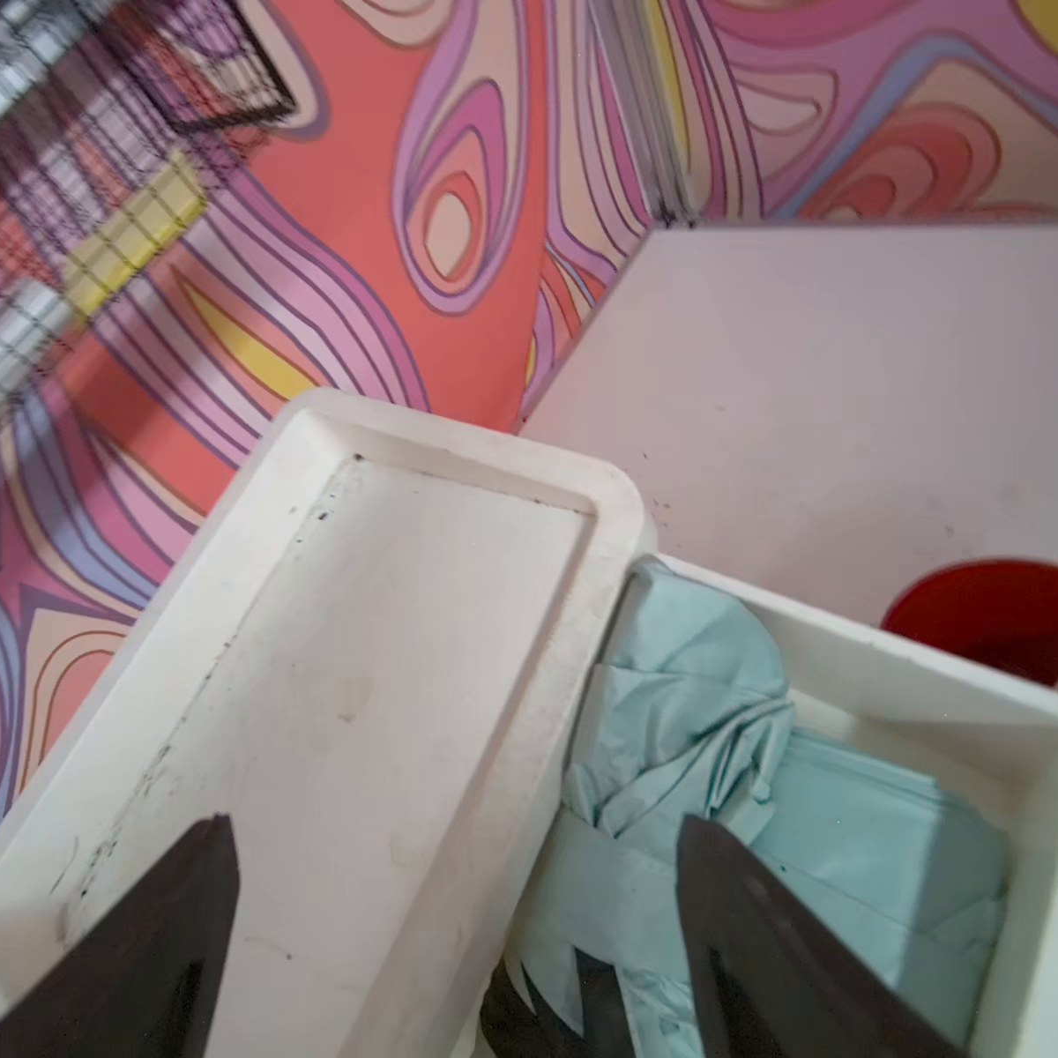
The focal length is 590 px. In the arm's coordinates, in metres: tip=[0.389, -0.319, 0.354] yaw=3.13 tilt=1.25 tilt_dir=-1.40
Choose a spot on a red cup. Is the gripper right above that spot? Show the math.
Red cup: pixel (1031, 622)
Spot straight below the gripper: (630, 954)
Gap right in the picture ≈ 0.175 m
Gap up in the picture ≈ 0.122 m
Picture right, in the arm's axes = (cos(yaw), sin(yaw)) = (cos(3.13), sin(3.13)) = (-1.000, 0.012)
Picture up, in the arm's axes = (-sin(yaw), cos(yaw)) = (-0.012, -1.000)
Move = gap right × picture right + gap up × picture up = 0.175 × (-1.000, 0.012) + 0.122 × (-0.012, -1.000) = (-0.176, -0.120) m
Target = tip + move = (0.389, -0.319) + (-0.176, -0.120) = (0.213, -0.439) m
Distance to move = √((-0.176)² + (-0.120)²) = 0.213 m
Lined up (within 0.02 m)? 0.213 ≥ 0.02, so no
